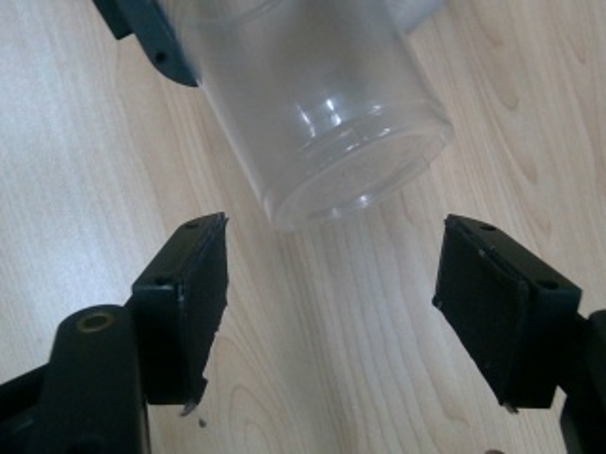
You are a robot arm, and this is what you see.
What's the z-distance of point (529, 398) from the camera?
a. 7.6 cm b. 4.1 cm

a

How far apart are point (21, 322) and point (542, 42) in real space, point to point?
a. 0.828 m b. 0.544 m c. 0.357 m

c

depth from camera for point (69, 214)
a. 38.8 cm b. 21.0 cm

b

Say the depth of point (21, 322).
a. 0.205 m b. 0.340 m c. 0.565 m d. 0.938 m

a

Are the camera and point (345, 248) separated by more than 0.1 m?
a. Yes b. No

a

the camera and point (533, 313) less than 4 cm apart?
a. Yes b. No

b

